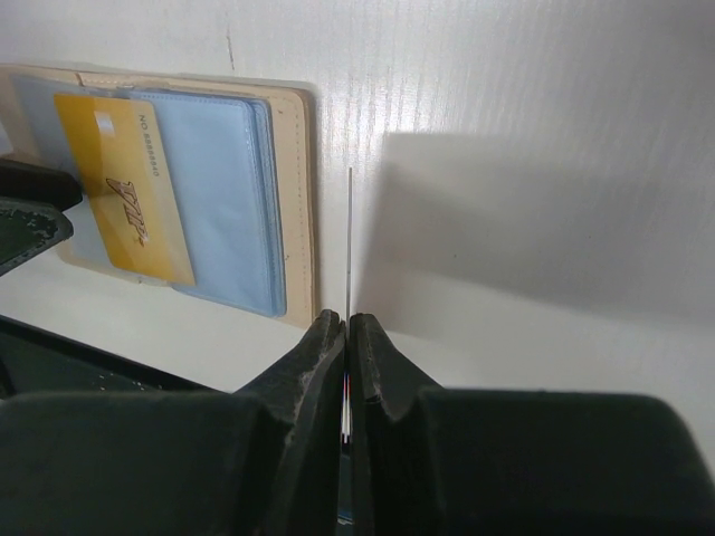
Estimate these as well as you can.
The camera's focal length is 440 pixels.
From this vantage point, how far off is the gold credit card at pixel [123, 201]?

20.3 cm

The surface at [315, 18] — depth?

13.9 cm

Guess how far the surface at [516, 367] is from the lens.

18.1 cm

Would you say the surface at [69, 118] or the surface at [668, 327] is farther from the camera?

The surface at [69, 118]

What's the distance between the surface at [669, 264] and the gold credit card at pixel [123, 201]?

22.0 cm

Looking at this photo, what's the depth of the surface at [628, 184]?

13.2 cm

